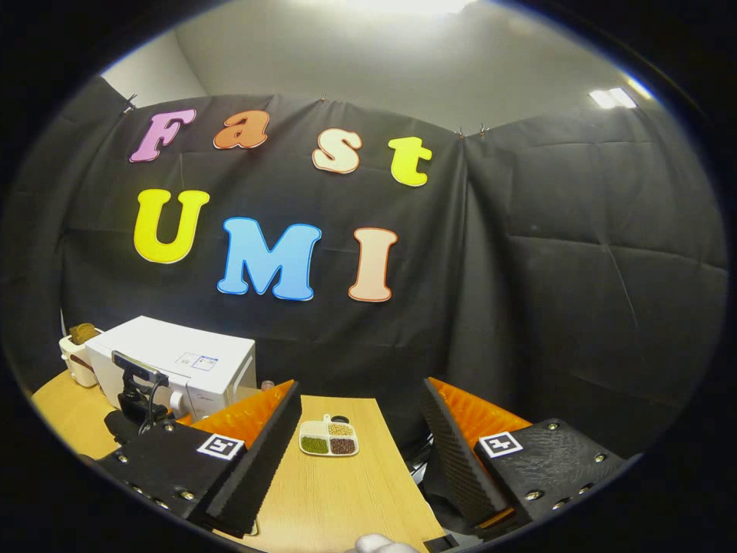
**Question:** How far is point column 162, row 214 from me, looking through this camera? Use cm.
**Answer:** Approx. 65.3 cm.

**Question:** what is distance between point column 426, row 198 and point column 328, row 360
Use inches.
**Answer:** Approx. 32.1 in.

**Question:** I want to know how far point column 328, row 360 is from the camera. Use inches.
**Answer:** Approx. 33.0 in.

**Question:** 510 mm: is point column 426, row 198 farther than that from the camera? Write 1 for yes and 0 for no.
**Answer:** 1

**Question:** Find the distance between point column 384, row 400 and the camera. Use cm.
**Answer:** Approx. 88.9 cm.

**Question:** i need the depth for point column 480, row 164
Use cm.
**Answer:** Approx. 81.9 cm.

